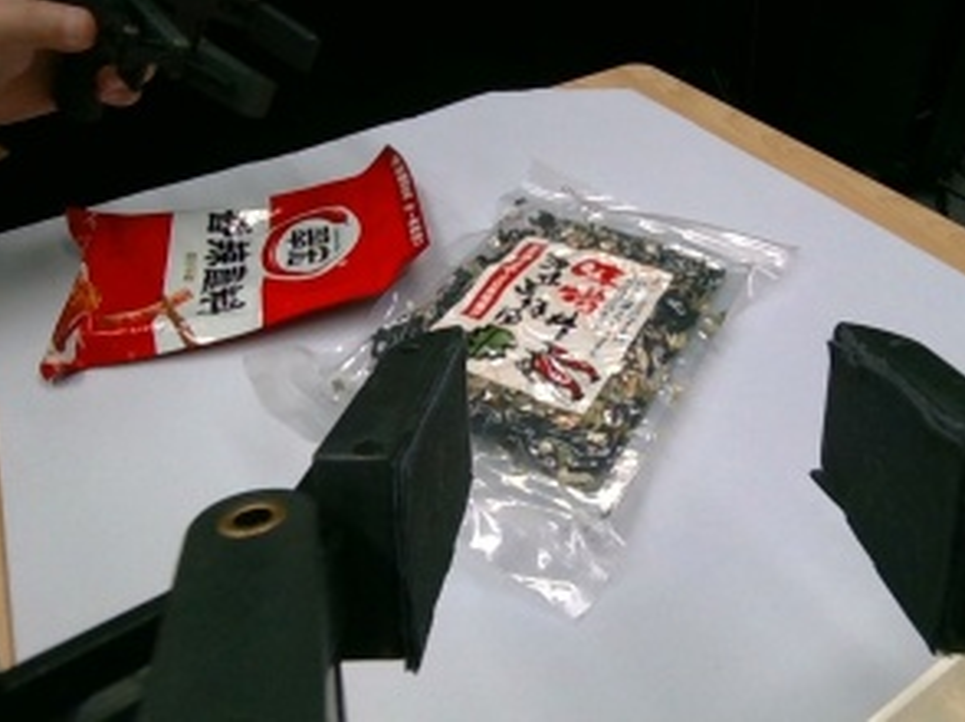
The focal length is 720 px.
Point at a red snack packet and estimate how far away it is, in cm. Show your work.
Position in the image: (195, 277)
Endpoints: (70, 292), (419, 213)
Size in the image = sqrt((419 - 70)^2 + (292 - 213)^2) = 358 px
True size: about 20.5 cm
Distance from the camera = focal length * true size / size in the image = 720 * 20.5 / 358 = 41.2 cm
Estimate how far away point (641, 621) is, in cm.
28.0
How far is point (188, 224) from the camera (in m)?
0.469
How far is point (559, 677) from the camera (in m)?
0.264
